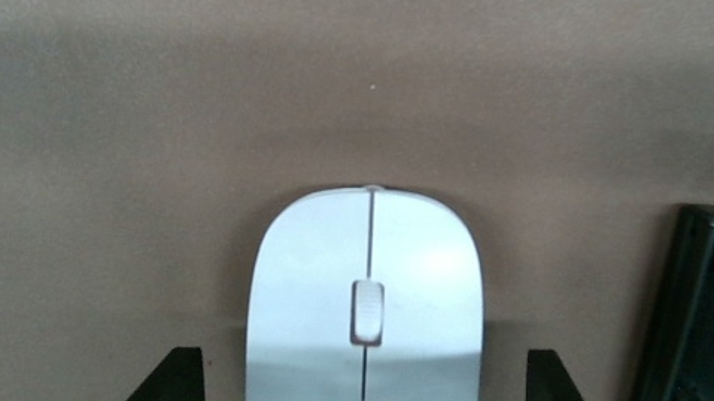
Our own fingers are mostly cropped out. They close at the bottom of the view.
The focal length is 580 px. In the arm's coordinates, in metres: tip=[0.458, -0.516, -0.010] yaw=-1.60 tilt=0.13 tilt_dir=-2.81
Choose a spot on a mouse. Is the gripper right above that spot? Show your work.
Mouse: at (364, 377)
Spot straight below the gripper: (364, 387)
Error right in the picture ≈ 0.000 m
Error up in the picture ≈ 0.022 m
Picture right, in the arm's axes = (cos(yaw), sin(yaw)) = (cos(-1.60), sin(-1.60)) = (-0.029, -1.000)
Picture up, in the arm's axes = (-sin(yaw), cos(yaw)) = (1.000, -0.029)
Move = error right * picture right + error up * picture up = 0.000 * (-0.029, -1.000) + 0.022 * (1.000, -0.029) = (0.022, -0.001) m
New position = tip + move = (0.458, -0.516) + (0.022, -0.001) = (0.480, -0.517) m
Distance to move = sqrt(0.022^2 + (-0.001)^2) = 0.022 m
Lined up (within 0.02 m)? 0.022 >= 0.02, so no
